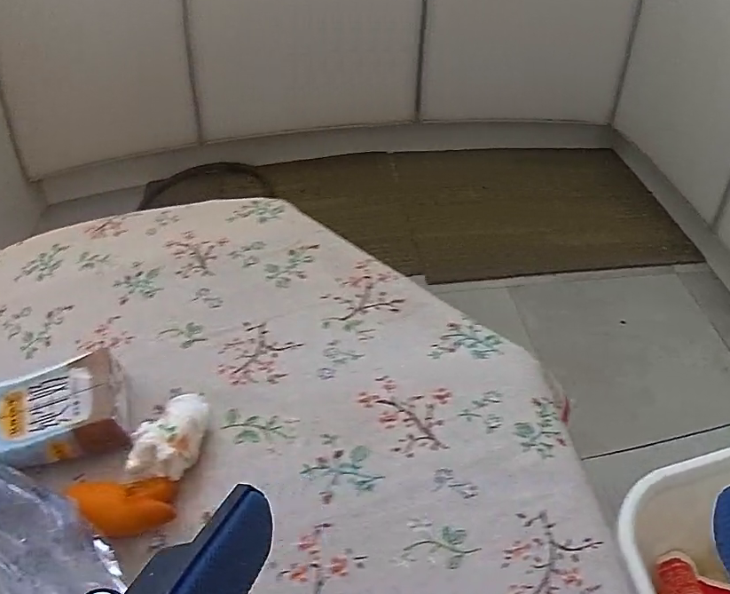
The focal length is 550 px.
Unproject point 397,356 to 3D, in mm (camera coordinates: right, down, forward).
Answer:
(21, 37, 345)

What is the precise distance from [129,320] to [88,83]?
0.715 m

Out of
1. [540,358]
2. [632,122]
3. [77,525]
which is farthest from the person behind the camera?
[632,122]

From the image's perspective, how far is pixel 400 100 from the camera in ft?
3.142

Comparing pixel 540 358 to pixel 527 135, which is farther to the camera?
pixel 527 135

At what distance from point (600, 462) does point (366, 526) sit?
15.86 inches

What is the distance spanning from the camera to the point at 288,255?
1.382 feet

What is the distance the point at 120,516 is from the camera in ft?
0.784

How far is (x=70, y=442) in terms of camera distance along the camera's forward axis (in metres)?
0.276

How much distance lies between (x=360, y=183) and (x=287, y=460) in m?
0.759

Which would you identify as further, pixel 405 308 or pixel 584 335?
pixel 584 335

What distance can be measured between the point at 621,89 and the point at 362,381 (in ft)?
3.026

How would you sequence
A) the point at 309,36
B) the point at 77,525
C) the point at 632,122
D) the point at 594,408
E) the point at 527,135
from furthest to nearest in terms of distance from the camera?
the point at 527,135
the point at 632,122
the point at 309,36
the point at 594,408
the point at 77,525

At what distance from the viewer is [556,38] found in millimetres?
881

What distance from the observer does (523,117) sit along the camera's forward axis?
0.997m

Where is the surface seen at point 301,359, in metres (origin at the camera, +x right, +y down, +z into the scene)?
(-0.041, 0.038, 0.344)

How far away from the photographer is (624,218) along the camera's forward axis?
2.928 feet

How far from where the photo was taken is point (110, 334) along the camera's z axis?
360mm

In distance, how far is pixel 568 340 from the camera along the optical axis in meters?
0.692

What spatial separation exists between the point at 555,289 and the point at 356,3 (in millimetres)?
571

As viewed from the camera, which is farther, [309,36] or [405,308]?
[309,36]

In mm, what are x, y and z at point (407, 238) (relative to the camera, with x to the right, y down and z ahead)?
(66, -93, 865)

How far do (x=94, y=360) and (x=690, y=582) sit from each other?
1.442 feet
